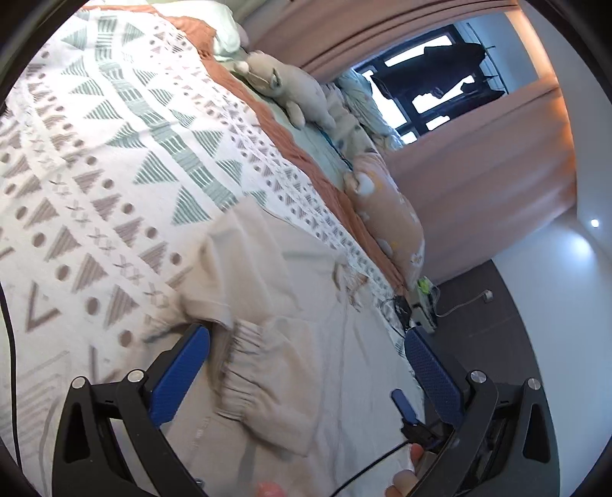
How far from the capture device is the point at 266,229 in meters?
0.400

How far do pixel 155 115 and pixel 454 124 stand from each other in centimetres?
146.9

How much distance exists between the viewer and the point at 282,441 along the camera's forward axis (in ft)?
0.690

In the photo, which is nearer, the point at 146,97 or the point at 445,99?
the point at 146,97

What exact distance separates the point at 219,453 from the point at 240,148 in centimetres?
53.0

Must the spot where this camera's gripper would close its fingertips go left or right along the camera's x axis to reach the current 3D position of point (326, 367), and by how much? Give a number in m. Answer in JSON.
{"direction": "right", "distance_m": 0.042}

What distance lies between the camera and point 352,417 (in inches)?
14.34

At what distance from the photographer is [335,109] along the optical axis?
117.5 cm

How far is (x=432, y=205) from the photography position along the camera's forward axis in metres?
1.377

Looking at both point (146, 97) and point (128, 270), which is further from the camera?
point (146, 97)

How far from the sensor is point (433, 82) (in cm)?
109.1

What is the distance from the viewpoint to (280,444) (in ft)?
0.688

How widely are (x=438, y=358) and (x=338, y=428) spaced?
1.140 feet

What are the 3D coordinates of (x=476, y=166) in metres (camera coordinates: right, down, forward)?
(1.105, -0.602, 1.108)

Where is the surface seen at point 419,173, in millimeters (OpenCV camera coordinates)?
(725, -541, 1269)

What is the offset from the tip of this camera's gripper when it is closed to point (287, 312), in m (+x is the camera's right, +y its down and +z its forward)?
(-0.023, 0.044, 0.226)

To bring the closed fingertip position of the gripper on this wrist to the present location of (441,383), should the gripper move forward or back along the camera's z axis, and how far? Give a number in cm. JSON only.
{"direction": "back", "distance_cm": 6.2}

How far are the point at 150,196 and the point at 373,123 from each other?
1.494 meters

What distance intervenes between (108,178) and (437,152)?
4.980 ft

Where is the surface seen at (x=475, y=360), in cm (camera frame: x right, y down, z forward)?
(118.9, 68.8, 119.8)

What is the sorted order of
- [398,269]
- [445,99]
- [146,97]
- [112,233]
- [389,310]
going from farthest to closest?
[445,99]
[398,269]
[389,310]
[146,97]
[112,233]

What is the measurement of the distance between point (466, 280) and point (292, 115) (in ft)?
5.916

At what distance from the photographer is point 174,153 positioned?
308 mm

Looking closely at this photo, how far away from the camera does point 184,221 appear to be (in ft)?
0.937

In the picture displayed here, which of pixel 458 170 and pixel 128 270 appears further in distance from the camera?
pixel 458 170

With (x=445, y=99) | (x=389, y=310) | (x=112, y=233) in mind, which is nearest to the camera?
(x=112, y=233)

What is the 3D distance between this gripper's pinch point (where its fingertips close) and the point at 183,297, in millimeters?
150
